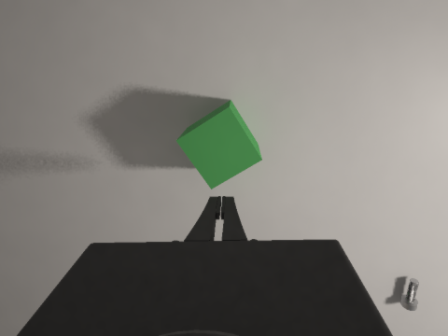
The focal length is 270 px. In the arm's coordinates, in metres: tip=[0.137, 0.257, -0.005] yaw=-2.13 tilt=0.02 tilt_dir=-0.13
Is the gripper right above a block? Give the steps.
Block: at (220, 145)
Where the gripper would land: (225, 166)
Error right in the image ≈ -0.001 m
Error up in the image ≈ 0.031 m
Image right, in the arm's axes = (cos(yaw), sin(yaw)) = (cos(-2.13), sin(-2.13)) = (-0.531, -0.848)
Image up, in the arm's axes = (-sin(yaw), cos(yaw)) = (0.848, -0.531)
Move = error right × image right + error up × image up = -0.001 × (-0.531, -0.848) + 0.031 × (0.848, -0.531) = (0.027, -0.016) m
New position = tip + move = (0.137, 0.257) + (0.027, -0.016) = (0.164, 0.241) m
Length of the move = √(0.027² + (-0.016)²) = 0.031 m
Lined up (within 0.02 m)? 0.031 ≥ 0.02, so no
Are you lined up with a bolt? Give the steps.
Bolt: at (410, 296)
Where the gripper would land: (225, 166)
Error right in the image ≈ 0.186 m
Error up in the image ≈ -0.139 m
Image right, in the arm's axes = (cos(yaw), sin(yaw)) = (cos(-2.13), sin(-2.13)) = (-0.531, -0.848)
Image up, in the arm's axes = (-sin(yaw), cos(yaw)) = (0.848, -0.531)
Move = error right × image right + error up × image up = 0.186 × (-0.531, -0.848) + (-0.139) × (0.848, -0.531) = (-0.217, -0.084) m
New position = tip + move = (0.137, 0.257) + (-0.217, -0.084) = (-0.080, 0.173) m
Length of the move = √((-0.217)² + (-0.084)²) = 0.233 m
Lined up (within 0.02 m)? 0.233 ≥ 0.02, so no
